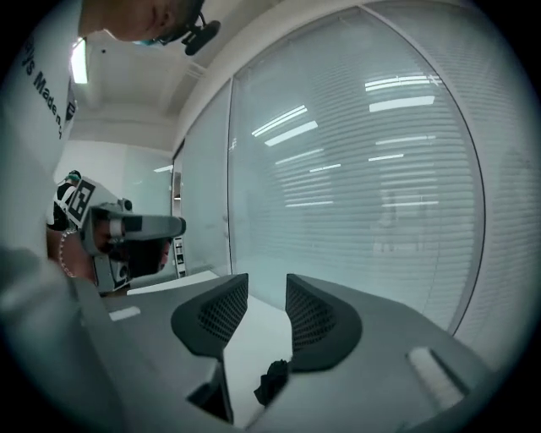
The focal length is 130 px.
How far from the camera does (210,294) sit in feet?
0.207

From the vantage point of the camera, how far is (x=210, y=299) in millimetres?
59

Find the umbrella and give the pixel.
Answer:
(272, 381)
